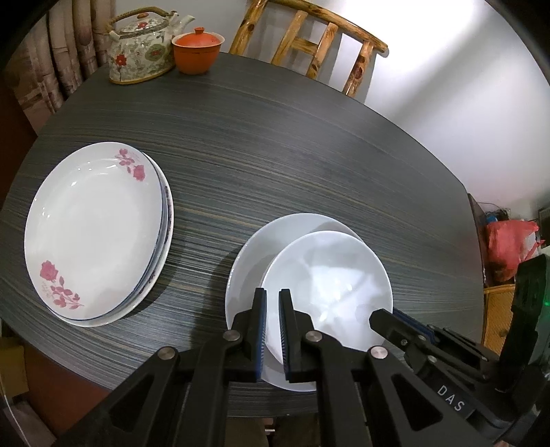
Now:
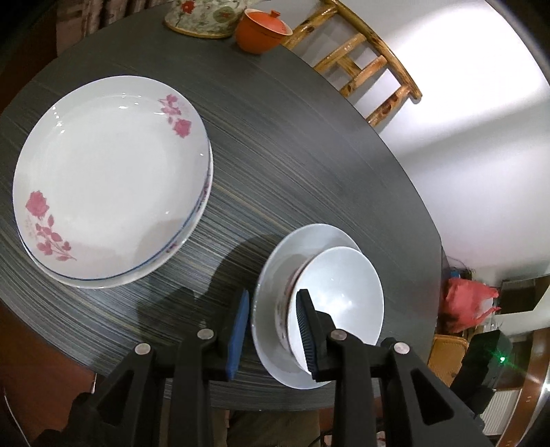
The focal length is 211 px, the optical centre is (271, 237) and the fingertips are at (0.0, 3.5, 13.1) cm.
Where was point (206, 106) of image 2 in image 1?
[166, 142]
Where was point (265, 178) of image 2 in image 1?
[241, 188]
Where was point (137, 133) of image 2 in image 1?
[108, 190]
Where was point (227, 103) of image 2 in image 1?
[185, 131]
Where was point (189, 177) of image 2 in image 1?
[153, 212]
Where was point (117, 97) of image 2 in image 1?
[83, 166]
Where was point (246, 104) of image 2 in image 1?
[206, 125]
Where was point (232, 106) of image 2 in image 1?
[191, 131]
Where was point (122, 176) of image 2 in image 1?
[106, 228]
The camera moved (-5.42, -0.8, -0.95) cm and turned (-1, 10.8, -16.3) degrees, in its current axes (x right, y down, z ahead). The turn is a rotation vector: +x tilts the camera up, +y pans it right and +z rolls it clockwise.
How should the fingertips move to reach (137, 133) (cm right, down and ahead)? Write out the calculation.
In image 1: (108, 190)
Lens distortion: too large to triangulate
Depth by eye ≈ 14.2 cm
Right of the camera ≈ -11.8 cm
Down from the camera ≈ -9.2 cm
Offset = (right, down, depth) - fingertips = (-11.8, -9.2, 14.2) - (0.0, 3.5, 13.1) = (-11.8, -12.7, 1.1) cm
Between the fingers? no
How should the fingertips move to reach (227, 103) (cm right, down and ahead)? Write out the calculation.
In image 1: (185, 131)
Lens distortion: significant, but it mostly cancels in the depth
Corrected for the turn = (185, 131) rotated by (1, -10.8, 16.3) degrees = (172, 89)
Shift in x = 172 - 227 = -55 px
Pixels from centre = 172 - 271 = -99 px
Depth = (focal length · move right - pixels from centre · move ahead) / shift = (211 · (-5.42) - (-99) · (-0.95)) / (-55) = (-1143.62 - 94.05) / (-55) = -1237.67 / (-55) = 22.5 cm
Right of the camera ≈ -5.5 cm
Down from the camera ≈ -17.0 cm
Offset = (right, down, depth) - fingertips = (-5.5, -17.0, 22.5) - (0.0, 3.5, 13.1) = (-5.5, -20.5, 9.4) cm
Between the fingers? no
